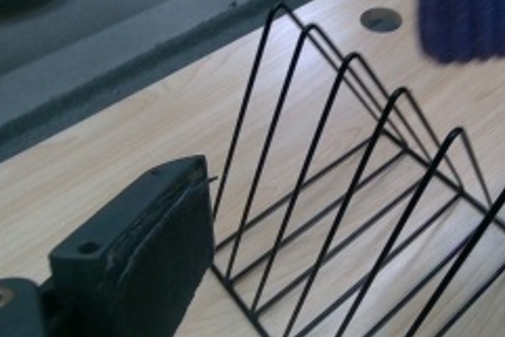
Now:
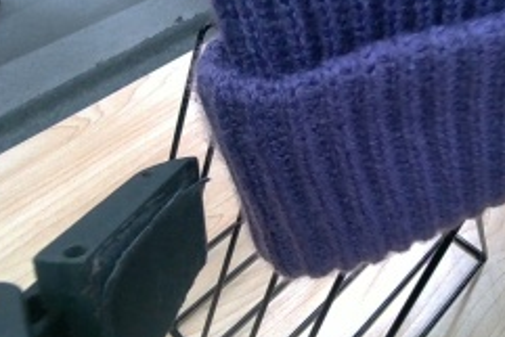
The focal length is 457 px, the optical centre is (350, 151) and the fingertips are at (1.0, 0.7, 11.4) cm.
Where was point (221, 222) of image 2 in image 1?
[274, 194]
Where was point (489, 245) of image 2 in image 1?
out of view
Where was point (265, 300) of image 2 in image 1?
[315, 266]
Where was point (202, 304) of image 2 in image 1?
[256, 266]
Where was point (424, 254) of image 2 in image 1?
[466, 235]
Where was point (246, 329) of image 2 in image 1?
[296, 291]
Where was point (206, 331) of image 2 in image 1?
[260, 291]
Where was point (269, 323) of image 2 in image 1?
[318, 288]
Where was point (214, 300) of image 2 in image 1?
[269, 263]
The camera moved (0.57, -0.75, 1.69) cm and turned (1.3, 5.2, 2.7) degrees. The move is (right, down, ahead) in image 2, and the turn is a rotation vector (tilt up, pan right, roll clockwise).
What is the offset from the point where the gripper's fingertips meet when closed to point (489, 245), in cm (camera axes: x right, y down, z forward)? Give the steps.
Match in image 1: out of view, so can't triangulate
Estimated depth: about 35.2 cm
Right of the camera: about 10.7 cm
Down from the camera: about 7.4 cm
Offset = (right, down, depth) - fingertips = (10.7, 7.4, 35.2) - (1.0, 0.7, 11.4) = (9.7, 6.7, 23.8) cm
If I closed now, would that point be between the fingertips? no
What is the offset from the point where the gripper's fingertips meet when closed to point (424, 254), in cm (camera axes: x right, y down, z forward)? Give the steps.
Match in image 1: (466, 235)
Lens distortion: small
Without the rotation = (466, 235) rotated by (-1.3, -5.2, -2.7) degrees = (427, 240)
Disparity in y = 240 - 254 = -14 px
Pixels from centre = 240 - 151 = 89 px
Depth = (focal length * move down - pixels from centre * move ahead) / disparity = (457 * (-0.75) - 89 * 1.69) / (-14) = (-342.75 - 150.41) / (-14) = -493.16 / (-14) = 35.2 cm
Right of the camera = (x - centre x) * depth / focal length = (424 - 350) * 35.2 / 457 = 5.7 cm
Down from the camera = (y - centre y) * depth / focal length = (254 - 151) * 35.2 / 457 = 7.9 cm
Offset = (right, down, depth) - fingertips = (5.7, 7.9, 35.2) - (1.0, 0.7, 11.4) = (4.7, 7.2, 23.8) cm
If I closed now, would that point be between the fingertips? no
